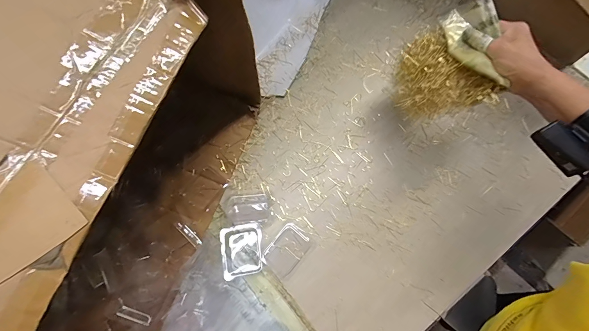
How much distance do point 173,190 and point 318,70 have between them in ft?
1.298

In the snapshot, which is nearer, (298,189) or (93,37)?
(93,37)

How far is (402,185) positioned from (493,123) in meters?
0.234

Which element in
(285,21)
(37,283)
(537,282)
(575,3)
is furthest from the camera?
(537,282)

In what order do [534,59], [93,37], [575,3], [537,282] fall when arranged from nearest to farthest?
1. [93,37]
2. [534,59]
3. [575,3]
4. [537,282]

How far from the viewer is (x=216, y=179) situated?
1.996 feet

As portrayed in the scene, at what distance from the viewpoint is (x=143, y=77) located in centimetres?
33.5

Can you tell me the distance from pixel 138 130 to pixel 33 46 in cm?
12.5

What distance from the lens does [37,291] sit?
28.1 cm

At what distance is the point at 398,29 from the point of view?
70.3cm

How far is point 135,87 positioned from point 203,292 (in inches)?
14.79

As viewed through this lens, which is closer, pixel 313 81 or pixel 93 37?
pixel 93 37

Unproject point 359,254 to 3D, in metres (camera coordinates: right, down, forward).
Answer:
(0.120, 0.163, 0.559)

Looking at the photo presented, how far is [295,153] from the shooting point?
618mm

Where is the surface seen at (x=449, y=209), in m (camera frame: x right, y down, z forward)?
(0.292, 0.082, 0.573)

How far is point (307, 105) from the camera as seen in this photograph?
65.0cm

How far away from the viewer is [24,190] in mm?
286

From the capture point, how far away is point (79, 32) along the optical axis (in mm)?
319

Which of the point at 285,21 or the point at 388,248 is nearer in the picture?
the point at 388,248

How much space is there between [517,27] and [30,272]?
647 millimetres

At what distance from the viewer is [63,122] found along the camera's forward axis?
0.304 m

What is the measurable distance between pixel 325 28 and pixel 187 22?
42.8 centimetres

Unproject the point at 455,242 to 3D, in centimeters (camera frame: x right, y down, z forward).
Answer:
(29.4, 14.0, 55.6)
